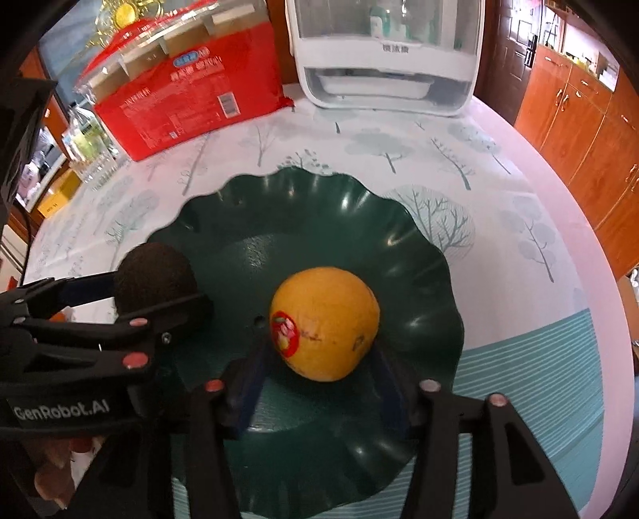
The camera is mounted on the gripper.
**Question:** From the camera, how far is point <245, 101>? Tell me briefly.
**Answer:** From the lens, point <245, 101> is about 271 mm away.

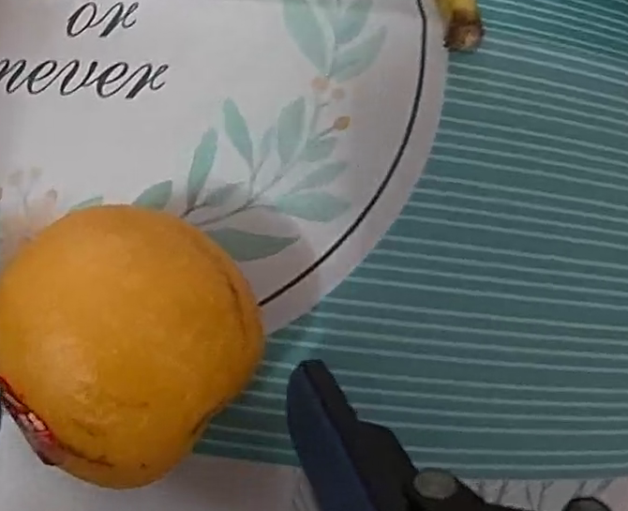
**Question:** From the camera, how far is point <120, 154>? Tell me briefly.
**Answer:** From the lens, point <120, 154> is about 139 mm away.

